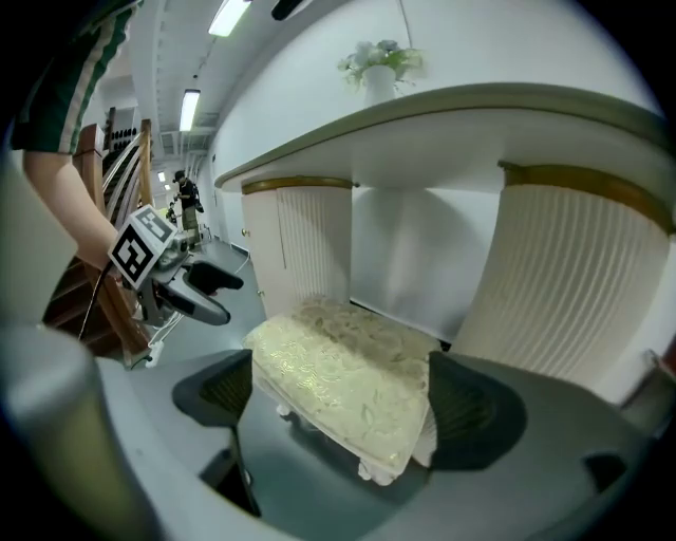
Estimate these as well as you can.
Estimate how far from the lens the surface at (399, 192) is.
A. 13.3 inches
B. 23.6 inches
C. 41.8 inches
B

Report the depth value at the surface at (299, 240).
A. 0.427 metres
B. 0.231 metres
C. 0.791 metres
A

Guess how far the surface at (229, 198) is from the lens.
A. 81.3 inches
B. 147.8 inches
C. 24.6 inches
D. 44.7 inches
A

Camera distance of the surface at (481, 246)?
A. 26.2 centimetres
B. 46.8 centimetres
B

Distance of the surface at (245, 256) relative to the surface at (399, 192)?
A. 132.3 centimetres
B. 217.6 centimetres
B

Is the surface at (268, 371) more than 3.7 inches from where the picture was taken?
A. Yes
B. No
A

